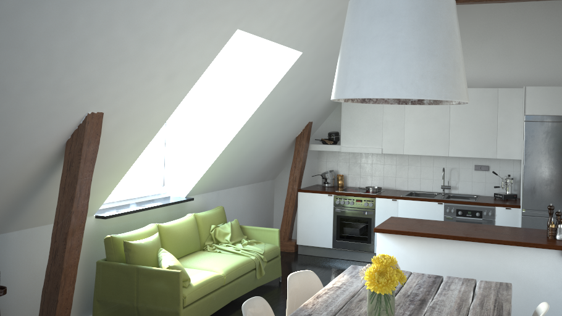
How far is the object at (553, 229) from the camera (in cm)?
464.0
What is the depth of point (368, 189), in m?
7.676
